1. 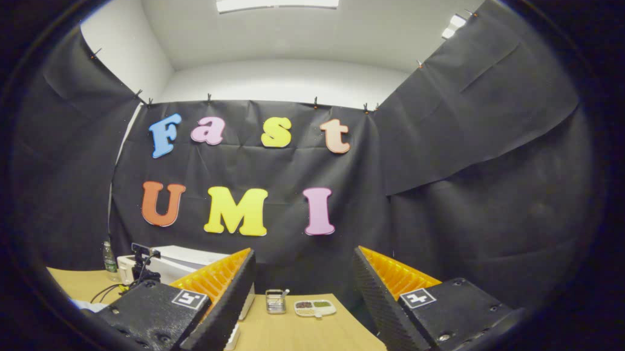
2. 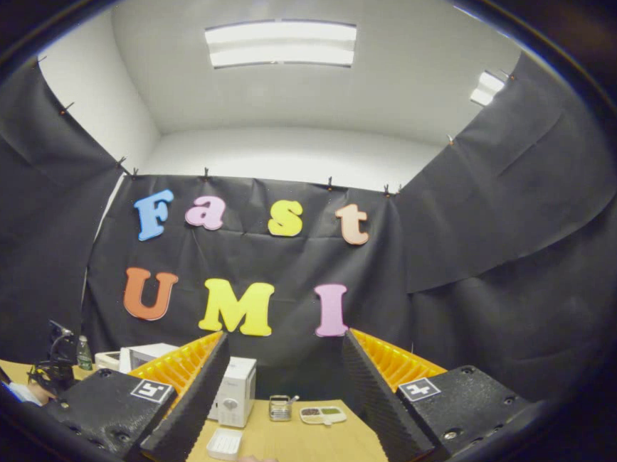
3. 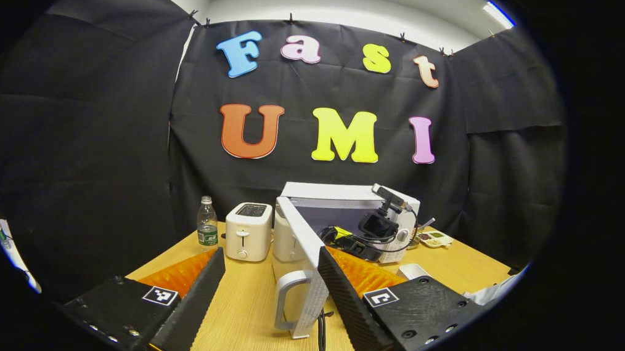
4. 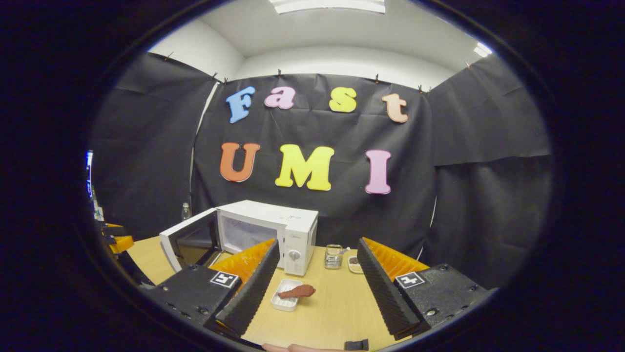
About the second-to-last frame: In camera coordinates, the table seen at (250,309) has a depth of 30.4 cm.
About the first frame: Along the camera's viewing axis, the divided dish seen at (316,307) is 63.2 cm out.
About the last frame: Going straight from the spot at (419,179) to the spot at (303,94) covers 108.4 cm.
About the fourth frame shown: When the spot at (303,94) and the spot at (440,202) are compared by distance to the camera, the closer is the spot at (440,202).
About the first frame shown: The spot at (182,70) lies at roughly 192.0 cm from the camera.
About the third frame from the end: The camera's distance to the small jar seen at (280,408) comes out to 61.8 cm.
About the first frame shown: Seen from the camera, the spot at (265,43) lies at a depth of 184.7 cm.
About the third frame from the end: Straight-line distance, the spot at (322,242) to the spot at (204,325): 79.7 cm.
